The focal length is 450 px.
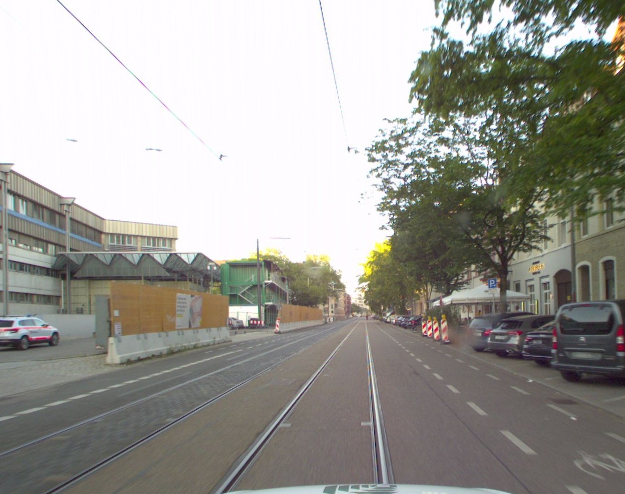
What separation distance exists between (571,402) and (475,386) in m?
2.02

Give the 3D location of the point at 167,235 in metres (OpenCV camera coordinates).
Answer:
(-22.16, -1.21, 73.67)

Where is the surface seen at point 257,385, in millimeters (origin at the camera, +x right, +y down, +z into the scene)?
(-1218, 3115, 10058)

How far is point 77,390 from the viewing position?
1101 cm

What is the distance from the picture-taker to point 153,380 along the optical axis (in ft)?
38.5

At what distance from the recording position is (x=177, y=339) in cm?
2209

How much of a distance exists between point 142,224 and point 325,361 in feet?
204

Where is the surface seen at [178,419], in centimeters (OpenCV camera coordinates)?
(-203, 262, 682)

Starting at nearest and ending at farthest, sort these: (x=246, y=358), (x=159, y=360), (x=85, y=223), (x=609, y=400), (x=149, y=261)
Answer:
(x=609, y=400)
(x=246, y=358)
(x=159, y=360)
(x=149, y=261)
(x=85, y=223)

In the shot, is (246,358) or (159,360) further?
(159,360)

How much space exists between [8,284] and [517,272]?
45.9 meters

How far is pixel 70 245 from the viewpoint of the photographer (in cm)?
5863

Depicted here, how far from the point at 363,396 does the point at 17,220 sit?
50.4 meters

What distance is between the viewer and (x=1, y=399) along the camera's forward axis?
10.6 metres

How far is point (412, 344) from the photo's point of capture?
22404 millimetres

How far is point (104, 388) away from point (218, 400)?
410cm

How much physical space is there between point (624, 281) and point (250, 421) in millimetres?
17520

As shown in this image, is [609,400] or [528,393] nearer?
[609,400]

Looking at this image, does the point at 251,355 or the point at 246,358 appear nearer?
the point at 246,358

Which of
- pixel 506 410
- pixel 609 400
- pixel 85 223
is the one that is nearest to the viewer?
pixel 506 410

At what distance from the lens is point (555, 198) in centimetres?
1063

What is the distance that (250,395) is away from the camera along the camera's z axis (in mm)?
8736

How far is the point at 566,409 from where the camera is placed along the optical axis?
265 inches
